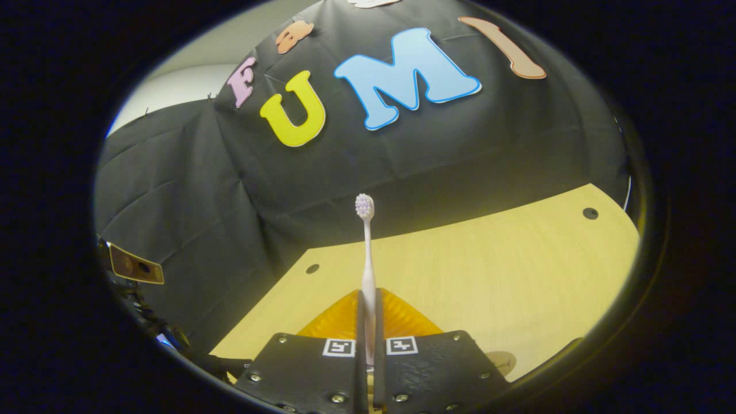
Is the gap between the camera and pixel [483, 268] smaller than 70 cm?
Yes.
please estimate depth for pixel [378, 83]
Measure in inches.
16.1 in.
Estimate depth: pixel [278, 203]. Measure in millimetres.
844 mm.
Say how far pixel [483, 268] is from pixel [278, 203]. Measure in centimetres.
88.4 cm.
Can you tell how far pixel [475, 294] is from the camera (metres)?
0.264 m.
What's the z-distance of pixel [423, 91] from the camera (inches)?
14.6 in.
